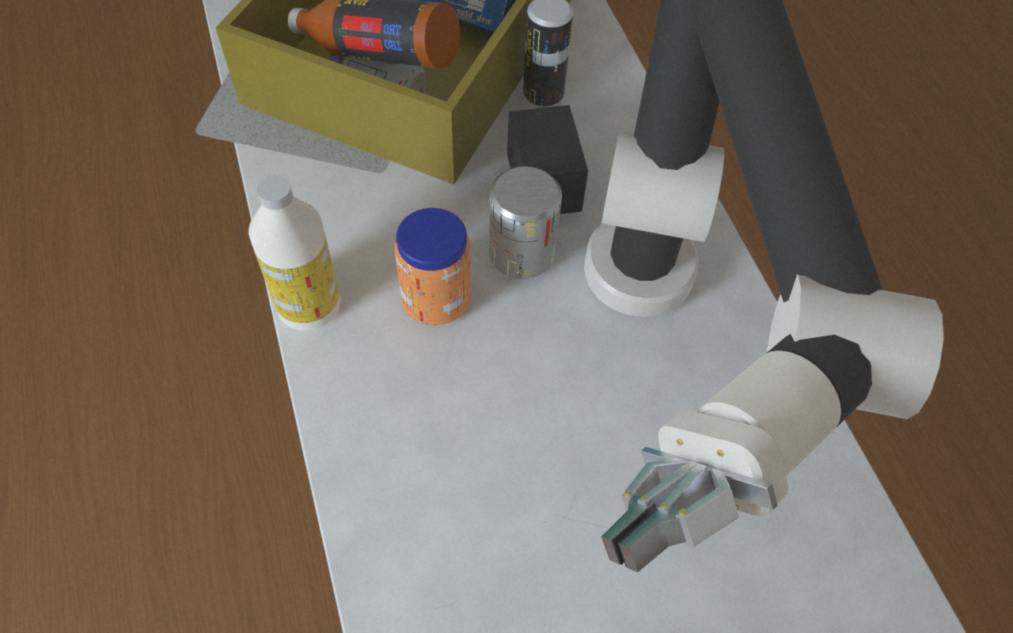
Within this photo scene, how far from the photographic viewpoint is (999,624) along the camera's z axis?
1564 millimetres

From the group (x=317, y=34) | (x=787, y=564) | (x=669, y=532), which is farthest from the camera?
(x=317, y=34)

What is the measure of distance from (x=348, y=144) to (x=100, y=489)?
3.120ft

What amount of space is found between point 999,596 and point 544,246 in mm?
1196

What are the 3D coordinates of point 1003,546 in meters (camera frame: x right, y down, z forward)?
(0.910, 0.421, 1.639)

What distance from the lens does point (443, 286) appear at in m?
0.895

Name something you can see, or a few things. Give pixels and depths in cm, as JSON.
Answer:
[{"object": "can", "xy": [524, 221], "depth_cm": 90.4}]

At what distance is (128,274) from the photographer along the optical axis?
1902mm

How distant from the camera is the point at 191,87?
2196 millimetres

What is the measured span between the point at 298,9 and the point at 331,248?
0.302 meters

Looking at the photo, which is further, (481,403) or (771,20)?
(481,403)

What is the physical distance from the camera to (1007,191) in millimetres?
2088

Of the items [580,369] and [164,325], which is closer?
[580,369]

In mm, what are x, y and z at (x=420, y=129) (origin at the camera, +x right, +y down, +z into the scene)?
(-97, -211, 1008)

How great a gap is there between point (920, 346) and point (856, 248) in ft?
0.282

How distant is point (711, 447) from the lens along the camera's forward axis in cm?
57.8

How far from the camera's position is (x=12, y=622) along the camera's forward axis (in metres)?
1.524

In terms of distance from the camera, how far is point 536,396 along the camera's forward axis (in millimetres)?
919
